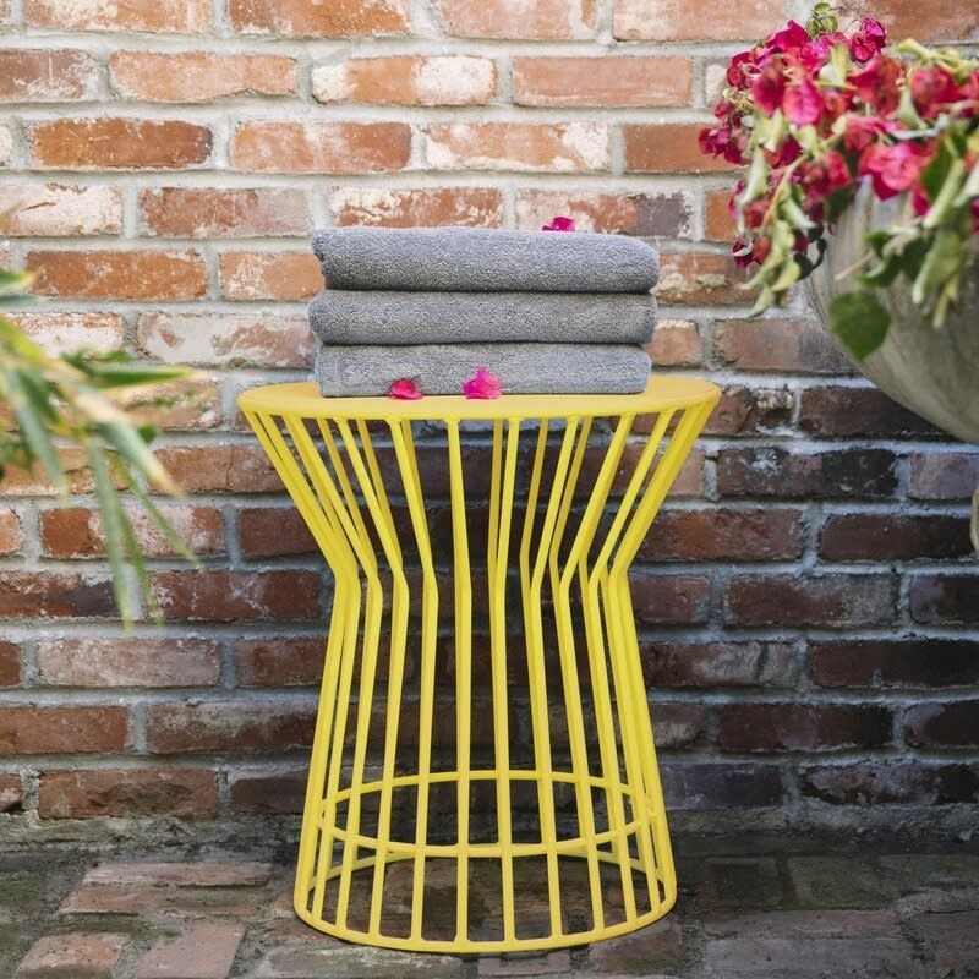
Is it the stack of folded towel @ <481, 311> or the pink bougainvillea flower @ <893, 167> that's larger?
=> The stack of folded towel.
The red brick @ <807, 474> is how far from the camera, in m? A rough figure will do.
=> 2.2 meters.
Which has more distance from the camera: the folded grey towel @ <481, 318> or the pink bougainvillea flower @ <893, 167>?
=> The folded grey towel.
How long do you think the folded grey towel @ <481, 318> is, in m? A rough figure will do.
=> 0.3 meters.
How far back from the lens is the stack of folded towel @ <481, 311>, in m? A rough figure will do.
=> 1.9 meters.
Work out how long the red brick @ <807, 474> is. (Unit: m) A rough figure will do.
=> 0.2 meters.
